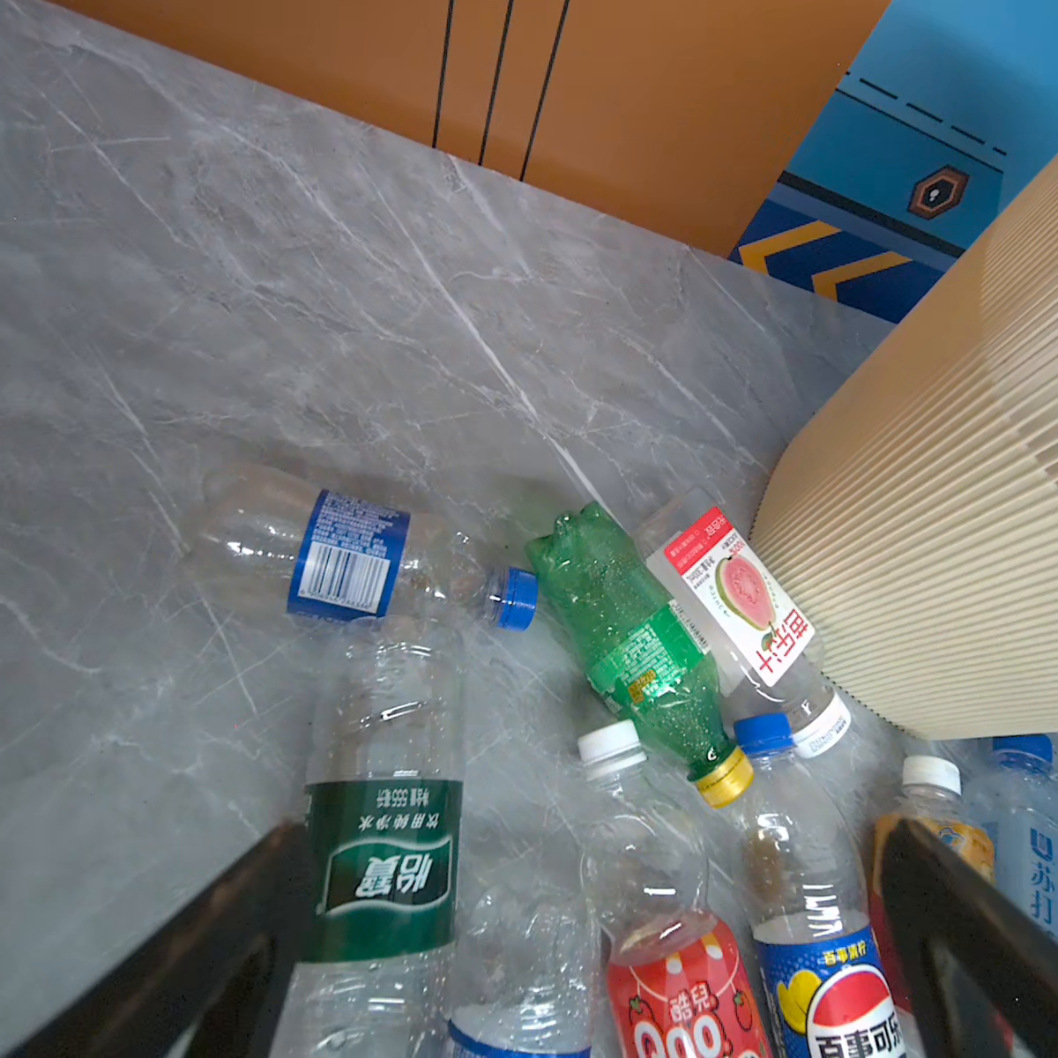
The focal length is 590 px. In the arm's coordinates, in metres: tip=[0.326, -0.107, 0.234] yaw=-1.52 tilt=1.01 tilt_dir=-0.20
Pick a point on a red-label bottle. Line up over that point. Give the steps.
Red-label bottle: at (677, 999)
Where the gripper would land: (439, 864)
Offset right in the picture ≈ 0.099 m
Offset up in the picture ≈ -0.046 m
Picture right, in the arm's axes = (cos(yaw), sin(yaw)) = (cos(-1.52), sin(-1.52)) = (0.051, -0.999)
Picture up, in the arm's axes = (-sin(yaw), cos(yaw)) = (0.999, 0.051)
Move = offset right × picture right + offset up × picture up = 0.099 × (0.051, -0.999) + (-0.046) × (0.999, 0.051) = (-0.041, -0.101) m
Target = tip + move = (0.326, -0.107) + (-0.041, -0.101) = (0.285, -0.208) m
Distance to move = √((-0.041)² + (-0.101)²) = 0.109 m
Lined up already (within 0.02 m)? 0.109 ≥ 0.02, so no
